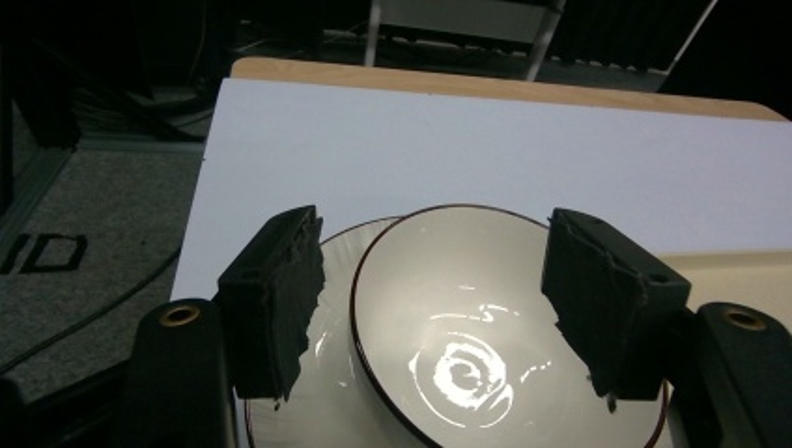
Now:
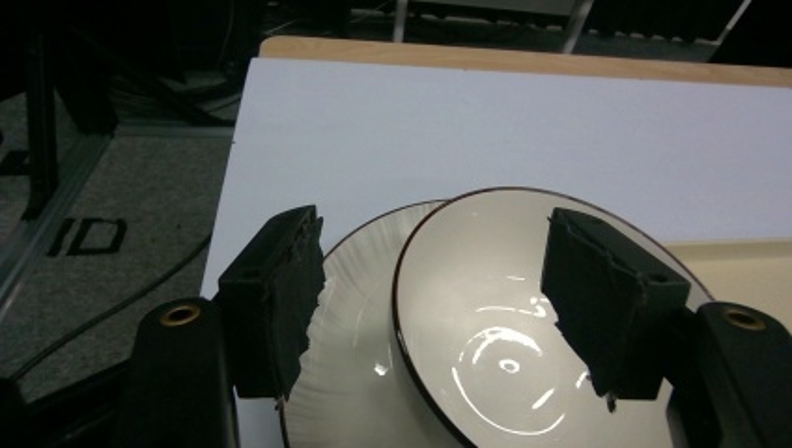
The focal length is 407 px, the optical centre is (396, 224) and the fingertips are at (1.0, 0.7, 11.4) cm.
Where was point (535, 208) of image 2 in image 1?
[485, 223]
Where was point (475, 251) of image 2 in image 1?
[429, 262]
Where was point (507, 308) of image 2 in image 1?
[459, 316]
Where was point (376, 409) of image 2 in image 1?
[338, 413]
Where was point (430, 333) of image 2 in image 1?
[387, 339]
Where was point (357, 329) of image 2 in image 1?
[320, 336]
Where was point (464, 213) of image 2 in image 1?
[415, 228]
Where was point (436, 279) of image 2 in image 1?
[393, 288]
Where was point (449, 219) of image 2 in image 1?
[403, 233]
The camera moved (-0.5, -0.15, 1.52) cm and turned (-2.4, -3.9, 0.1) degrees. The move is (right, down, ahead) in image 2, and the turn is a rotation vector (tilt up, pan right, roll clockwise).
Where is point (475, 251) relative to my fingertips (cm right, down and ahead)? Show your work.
Same point in image 1: (429, 262)
Lens distortion: small
Without the rotation = (429, 262) rotated by (2.4, 3.9, -0.1) degrees = (457, 245)
Shift in x = 457 - 475 = -18 px
Pixels from centre = 457 - 396 = 61 px
Depth = (focal length * move right - pixels from centre * move ahead) / shift = (407 * (-0.5) - 61 * 1.52) / (-18) = (-203.5 - 92.72) / (-18) = -296.22 / (-18) = 16.5 cm
Right of the camera = (x - centre x) * depth / focal length = (475 - 396) * 16.5 / 407 = 3.2 cm
Down from the camera = (y - centre y) * depth / focal length = (251 - 224) * 16.5 / 407 = 1.1 cm
Offset = (right, down, depth) - fingertips = (3.2, 1.1, 16.5) - (1.0, 0.7, 11.4) = (2.2, 0.4, 5.1) cm
If I closed now, would that point be between the fingertips? no
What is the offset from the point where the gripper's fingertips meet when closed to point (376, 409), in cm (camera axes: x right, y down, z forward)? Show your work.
Same point in image 1: (338, 413)
Lens distortion: small
Without the rotation = (338, 413) rotated by (2.4, 3.9, -0.1) degrees = (367, 391)
Shift in y = 391 - 409 = -18 px
Pixels from centre = 391 - 224 = 167 px
Depth = (focal length * move down - pixels from centre * move ahead) / shift = (407 * (-0.15) - 167 * 1.52) / (-18) = (-61.05 - 253.84) / (-18) = -314.89 / (-18) = 17.5 cm
Right of the camera = (x - centre x) * depth / focal length = (376 - 396) * 17.5 / 407 = -0.9 cm
Down from the camera = (y - centre y) * depth / focal length = (409 - 224) * 17.5 / 407 = 8.0 cm
Offset = (right, down, depth) - fingertips = (-0.9, 8.0, 17.5) - (1.0, 0.7, 11.4) = (-1.9, 7.3, 6.1) cm
If I closed now, would that point be between the fingertips? no
